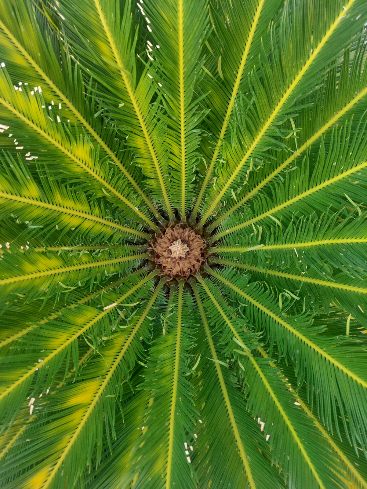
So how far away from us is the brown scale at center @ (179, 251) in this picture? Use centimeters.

81.5 centimeters

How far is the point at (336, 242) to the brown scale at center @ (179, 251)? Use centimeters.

31.9 centimeters

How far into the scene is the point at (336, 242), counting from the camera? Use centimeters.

62.7 centimeters

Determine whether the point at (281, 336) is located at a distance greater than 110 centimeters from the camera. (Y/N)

N

